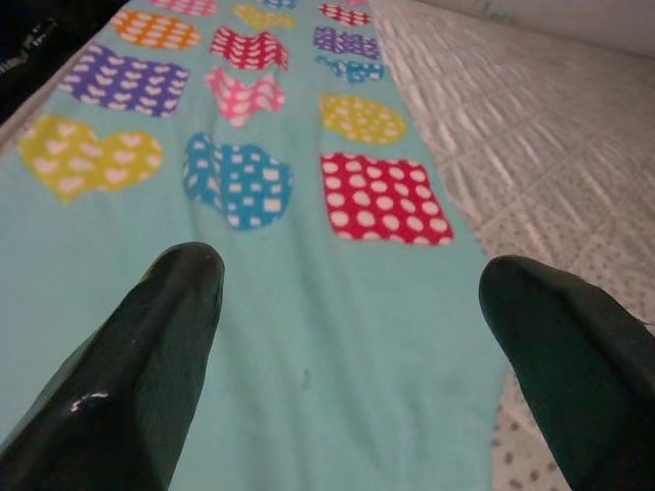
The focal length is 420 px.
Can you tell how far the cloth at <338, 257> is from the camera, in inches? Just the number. 15
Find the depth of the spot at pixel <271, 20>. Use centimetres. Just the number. 79
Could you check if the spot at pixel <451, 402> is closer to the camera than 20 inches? Yep
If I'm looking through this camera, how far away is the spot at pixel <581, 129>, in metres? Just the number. 0.77
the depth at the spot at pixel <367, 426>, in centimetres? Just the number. 26
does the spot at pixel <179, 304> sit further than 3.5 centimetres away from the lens Yep
